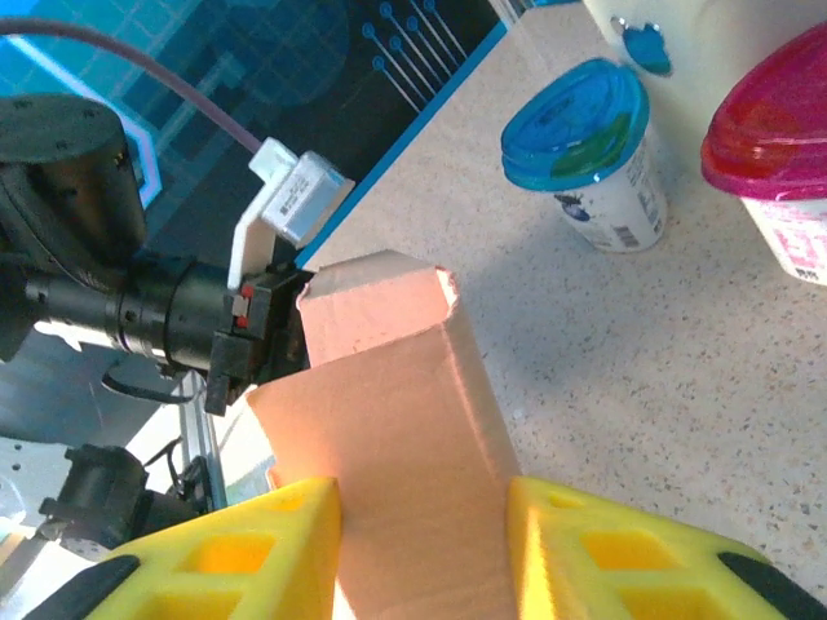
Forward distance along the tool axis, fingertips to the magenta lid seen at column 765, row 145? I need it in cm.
Approximately 15.6 centimetres.
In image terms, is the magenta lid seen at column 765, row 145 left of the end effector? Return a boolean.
false
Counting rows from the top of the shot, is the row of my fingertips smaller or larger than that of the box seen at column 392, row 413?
Larger.
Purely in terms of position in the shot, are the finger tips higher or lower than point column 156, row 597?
Higher.
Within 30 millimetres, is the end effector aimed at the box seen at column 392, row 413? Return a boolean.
true
